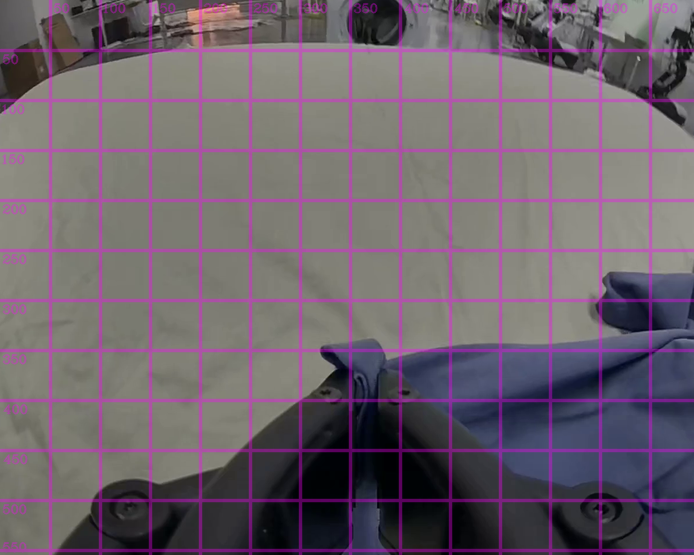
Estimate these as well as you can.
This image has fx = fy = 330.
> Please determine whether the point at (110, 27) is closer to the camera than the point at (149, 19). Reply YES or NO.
YES.
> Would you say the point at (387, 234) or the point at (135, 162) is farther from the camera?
The point at (135, 162).
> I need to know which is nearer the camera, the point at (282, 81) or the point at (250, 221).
The point at (250, 221).
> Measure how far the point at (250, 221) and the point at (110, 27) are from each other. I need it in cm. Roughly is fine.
620 cm.
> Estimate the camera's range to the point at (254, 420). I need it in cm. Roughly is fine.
16 cm.
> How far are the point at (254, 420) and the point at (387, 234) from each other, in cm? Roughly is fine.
16 cm.
